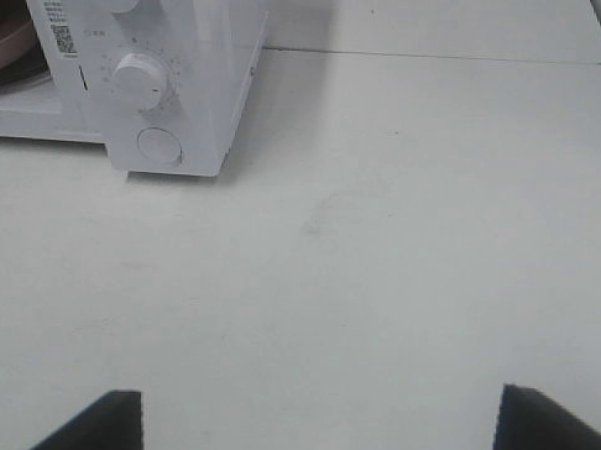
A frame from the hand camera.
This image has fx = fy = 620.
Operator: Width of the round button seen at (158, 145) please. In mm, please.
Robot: 35 mm
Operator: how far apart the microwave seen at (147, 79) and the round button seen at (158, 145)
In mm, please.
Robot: 72 mm
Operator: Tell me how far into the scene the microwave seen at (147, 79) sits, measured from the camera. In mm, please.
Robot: 443 mm
